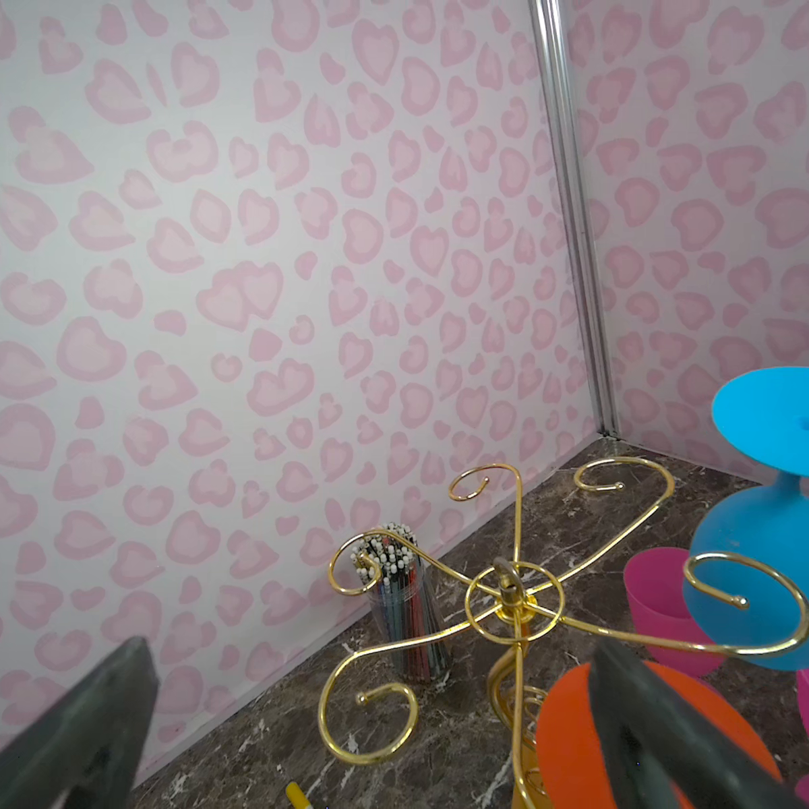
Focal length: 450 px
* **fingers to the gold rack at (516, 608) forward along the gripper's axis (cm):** 12
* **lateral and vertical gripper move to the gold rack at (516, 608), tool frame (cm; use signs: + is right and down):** 9, 13
